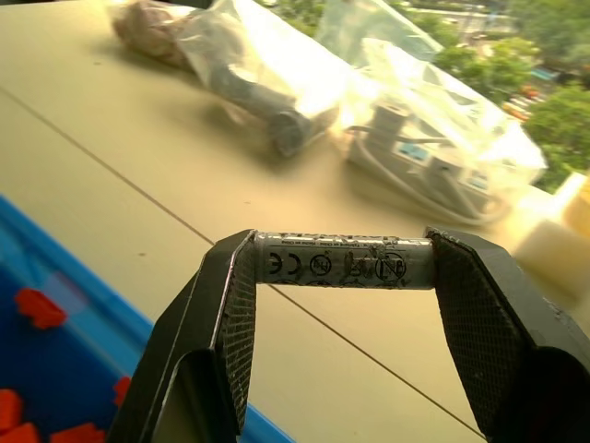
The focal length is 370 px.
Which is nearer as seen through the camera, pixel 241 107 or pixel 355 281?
pixel 355 281

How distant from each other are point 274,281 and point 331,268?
1.5cm

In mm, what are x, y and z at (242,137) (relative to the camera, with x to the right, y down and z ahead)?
(-59, -100, 444)

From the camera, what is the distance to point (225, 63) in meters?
0.42

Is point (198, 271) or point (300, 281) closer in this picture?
point (198, 271)

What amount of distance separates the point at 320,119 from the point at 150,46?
0.28 meters

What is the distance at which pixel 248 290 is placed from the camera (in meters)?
0.09

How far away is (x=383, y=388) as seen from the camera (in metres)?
0.24

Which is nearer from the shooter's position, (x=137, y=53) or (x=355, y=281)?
(x=355, y=281)

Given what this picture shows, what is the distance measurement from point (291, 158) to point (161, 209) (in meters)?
0.17

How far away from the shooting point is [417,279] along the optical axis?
9.4 centimetres

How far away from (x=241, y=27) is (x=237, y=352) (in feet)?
1.55

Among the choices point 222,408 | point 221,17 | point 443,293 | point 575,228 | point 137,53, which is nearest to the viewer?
point 222,408

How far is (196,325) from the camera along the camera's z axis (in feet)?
0.20

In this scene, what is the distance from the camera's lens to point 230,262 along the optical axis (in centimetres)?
7.6

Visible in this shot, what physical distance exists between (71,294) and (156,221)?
9.9 cm

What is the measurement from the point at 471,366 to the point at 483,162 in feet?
1.22

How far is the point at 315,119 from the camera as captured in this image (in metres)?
0.42

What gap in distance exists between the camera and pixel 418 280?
0.09 metres

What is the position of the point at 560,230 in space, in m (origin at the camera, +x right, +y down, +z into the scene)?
(0.263, 0.011, 0.357)

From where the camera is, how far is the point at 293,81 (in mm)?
431

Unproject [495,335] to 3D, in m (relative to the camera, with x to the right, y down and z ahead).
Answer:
(0.036, 0.020, 0.064)

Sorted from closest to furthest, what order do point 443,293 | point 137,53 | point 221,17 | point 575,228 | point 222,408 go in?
point 222,408
point 443,293
point 575,228
point 221,17
point 137,53
